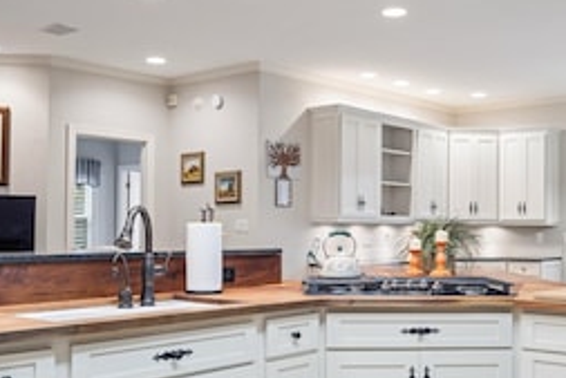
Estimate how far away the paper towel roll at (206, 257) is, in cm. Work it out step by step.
Edges: (204, 221), (204, 293)
Real size ≈ 31.0 cm
Size in the image = 293 − 221 = 72 px
Focal length ≈ 760 px
Distance = focal length × real size ÷ size in the image = 760 × 31.0 ÷ 72 = 327.2 cm
